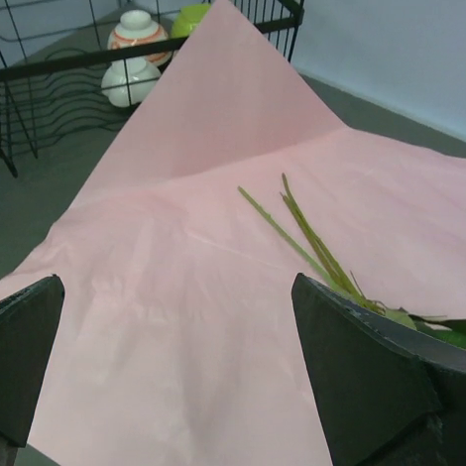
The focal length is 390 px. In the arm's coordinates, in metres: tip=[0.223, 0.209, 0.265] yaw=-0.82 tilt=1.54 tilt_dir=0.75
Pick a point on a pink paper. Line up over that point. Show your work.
Pink paper: pixel (177, 369)
Going straight down, the gripper lands at: (193, 427)
Error right in the image ~ -0.015 m
Error up in the image ~ 0.052 m
Image right, in the arm's axes = (cos(yaw), sin(yaw)) = (cos(-0.82), sin(-0.82)) = (0.682, -0.731)
Image up, in the arm's axes = (-sin(yaw), cos(yaw)) = (0.731, 0.682)
Move = error right * image right + error up * image up = -0.015 * (0.682, -0.731) + 0.052 * (0.731, 0.682) = (0.028, 0.046) m
Goal = tip + move = (0.223, 0.209) + (0.028, 0.046) = (0.251, 0.255) m
Distance to move = sqrt(0.028**2 + 0.046**2) = 0.054 m
Lined up before moving (within 0.02 m)? 0.054 >= 0.02, so no
